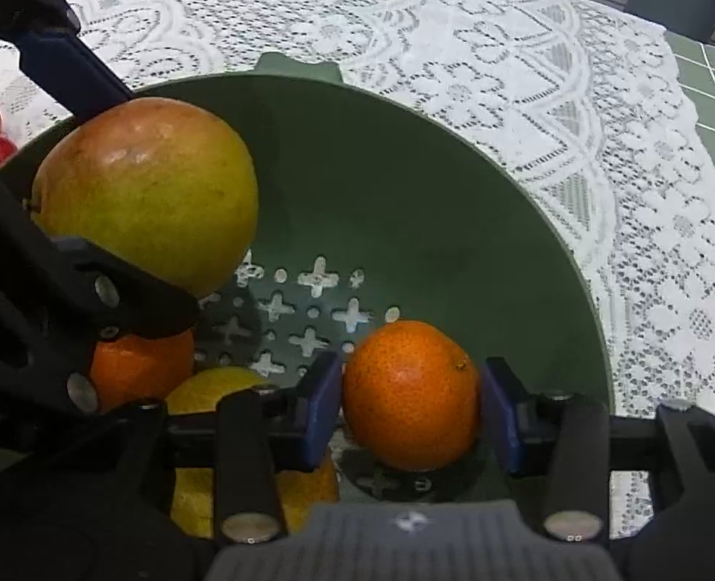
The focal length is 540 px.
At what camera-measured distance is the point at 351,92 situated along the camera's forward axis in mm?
179

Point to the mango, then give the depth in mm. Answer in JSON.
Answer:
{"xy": [150, 192], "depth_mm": 130}

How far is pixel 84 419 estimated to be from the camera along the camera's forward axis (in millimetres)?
79

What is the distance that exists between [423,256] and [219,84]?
97mm

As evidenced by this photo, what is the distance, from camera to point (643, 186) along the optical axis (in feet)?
0.953

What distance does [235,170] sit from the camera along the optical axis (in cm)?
14.6

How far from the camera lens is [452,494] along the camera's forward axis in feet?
0.595

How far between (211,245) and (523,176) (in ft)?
0.631

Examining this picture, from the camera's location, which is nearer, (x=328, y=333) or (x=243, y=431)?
(x=243, y=431)

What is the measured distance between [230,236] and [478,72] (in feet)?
0.815

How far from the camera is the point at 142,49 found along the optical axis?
1.030 ft

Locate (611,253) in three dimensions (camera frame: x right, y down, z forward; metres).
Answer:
(0.129, -0.017, 0.260)

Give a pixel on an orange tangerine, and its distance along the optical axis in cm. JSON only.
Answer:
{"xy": [411, 393], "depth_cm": 14.1}

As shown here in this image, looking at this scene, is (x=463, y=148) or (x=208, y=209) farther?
(x=463, y=148)

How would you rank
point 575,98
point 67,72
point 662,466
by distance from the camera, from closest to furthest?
point 662,466
point 67,72
point 575,98

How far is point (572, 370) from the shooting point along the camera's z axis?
0.473 ft

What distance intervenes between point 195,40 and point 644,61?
342mm

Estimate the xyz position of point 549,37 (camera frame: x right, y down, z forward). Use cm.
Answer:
(14.3, -19.0, 36.6)

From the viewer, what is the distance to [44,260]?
0.278 ft
